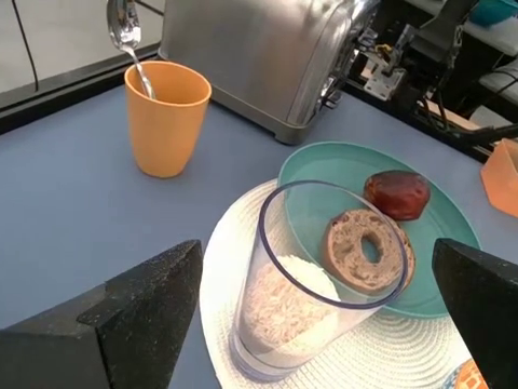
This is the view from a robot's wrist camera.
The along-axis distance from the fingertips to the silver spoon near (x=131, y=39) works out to 25.4 cm.
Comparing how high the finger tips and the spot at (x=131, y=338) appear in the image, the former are higher.
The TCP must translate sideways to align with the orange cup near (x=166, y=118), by 11.9 cm left.
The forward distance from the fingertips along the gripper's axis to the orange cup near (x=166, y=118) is 23.2 cm.
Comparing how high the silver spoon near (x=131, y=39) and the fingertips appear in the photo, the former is higher.
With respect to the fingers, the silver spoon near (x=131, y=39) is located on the left.
